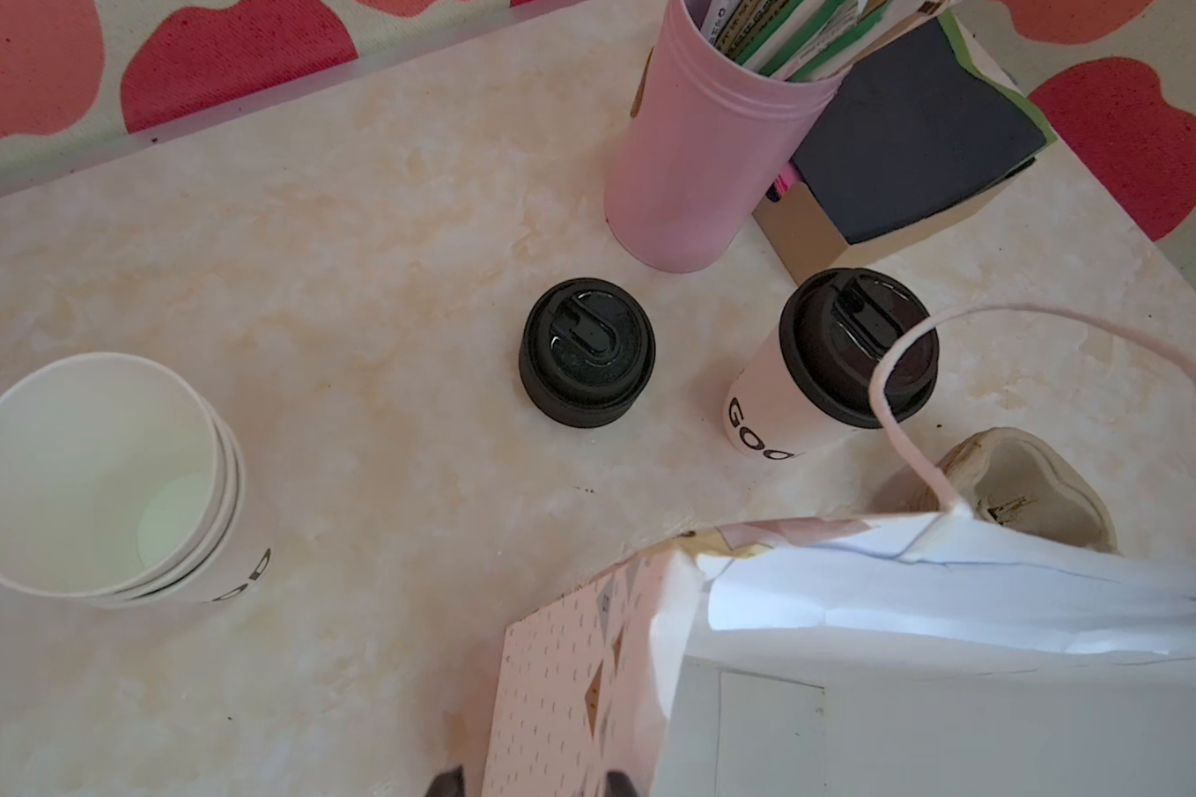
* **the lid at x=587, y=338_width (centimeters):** 8.6
